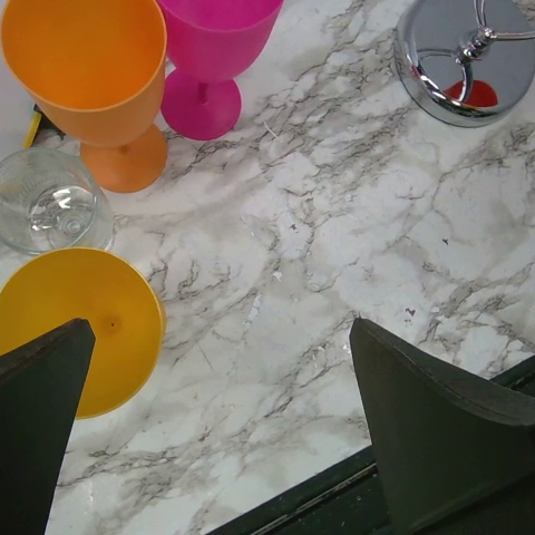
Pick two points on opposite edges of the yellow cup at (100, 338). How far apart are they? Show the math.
Real size ≈ 8.3 cm
Endpoints: (13, 275), (149, 374)
Size in pixels = sqrt((149 - 13)^2 + (374 - 275)^2) = 168 px
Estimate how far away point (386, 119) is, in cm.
42.9
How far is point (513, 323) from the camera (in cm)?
42.8
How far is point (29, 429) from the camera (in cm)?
10.5
